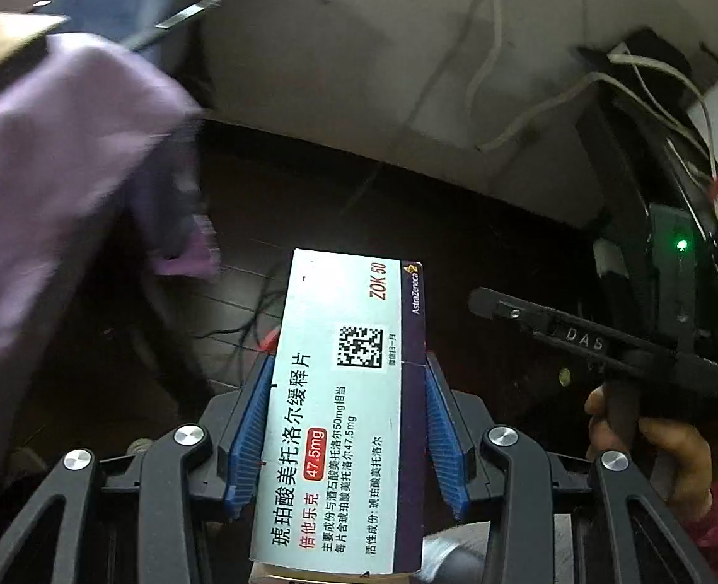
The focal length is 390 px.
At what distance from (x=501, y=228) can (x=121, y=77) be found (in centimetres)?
120.7

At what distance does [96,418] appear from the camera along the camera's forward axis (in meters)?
0.673

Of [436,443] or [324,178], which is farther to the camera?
[324,178]

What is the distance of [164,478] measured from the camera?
63 millimetres

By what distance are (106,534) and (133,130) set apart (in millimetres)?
189

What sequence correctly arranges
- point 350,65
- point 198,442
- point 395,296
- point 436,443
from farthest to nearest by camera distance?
1. point 350,65
2. point 395,296
3. point 436,443
4. point 198,442

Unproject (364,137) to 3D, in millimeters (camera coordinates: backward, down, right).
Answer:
(-1012, -425, 17)

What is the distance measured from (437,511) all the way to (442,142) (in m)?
0.943

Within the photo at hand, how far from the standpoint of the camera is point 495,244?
117.7cm

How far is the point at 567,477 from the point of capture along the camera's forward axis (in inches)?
2.81

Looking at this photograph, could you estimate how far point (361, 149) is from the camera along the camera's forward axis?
1050mm

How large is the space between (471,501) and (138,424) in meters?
0.833

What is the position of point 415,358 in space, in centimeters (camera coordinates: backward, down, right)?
(-11.5, 2.0, 1.7)

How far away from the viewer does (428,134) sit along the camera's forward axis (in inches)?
38.05

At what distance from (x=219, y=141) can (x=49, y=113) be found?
3.481 ft

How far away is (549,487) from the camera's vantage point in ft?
0.207

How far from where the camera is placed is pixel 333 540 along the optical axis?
0.276 ft

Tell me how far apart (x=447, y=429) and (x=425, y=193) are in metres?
1.130

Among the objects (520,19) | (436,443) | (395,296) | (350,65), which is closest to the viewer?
(436,443)

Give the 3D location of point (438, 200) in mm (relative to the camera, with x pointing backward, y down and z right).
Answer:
(-1165, -282, 248)

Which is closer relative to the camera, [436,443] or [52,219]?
[436,443]

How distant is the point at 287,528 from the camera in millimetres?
85
